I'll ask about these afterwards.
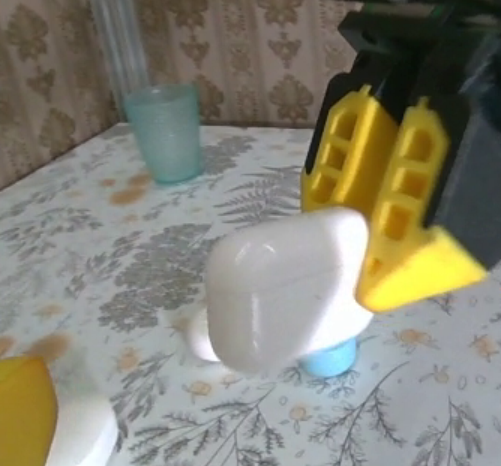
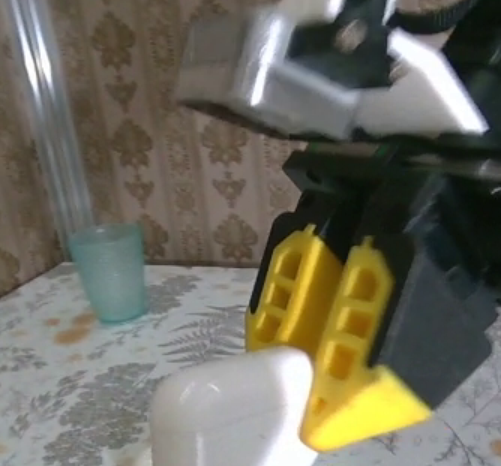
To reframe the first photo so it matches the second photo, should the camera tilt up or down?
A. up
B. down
A
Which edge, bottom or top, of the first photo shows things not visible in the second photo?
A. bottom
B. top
A
